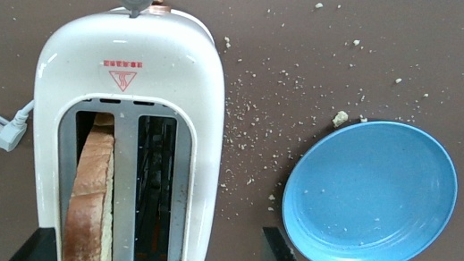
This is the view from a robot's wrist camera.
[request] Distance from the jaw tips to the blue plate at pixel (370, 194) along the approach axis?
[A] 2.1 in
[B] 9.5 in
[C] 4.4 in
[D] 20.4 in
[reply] B
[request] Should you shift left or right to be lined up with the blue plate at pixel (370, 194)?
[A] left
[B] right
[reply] B
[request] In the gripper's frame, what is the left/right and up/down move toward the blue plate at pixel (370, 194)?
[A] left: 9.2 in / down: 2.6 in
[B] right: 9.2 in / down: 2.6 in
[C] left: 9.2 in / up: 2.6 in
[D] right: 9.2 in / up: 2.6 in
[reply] B
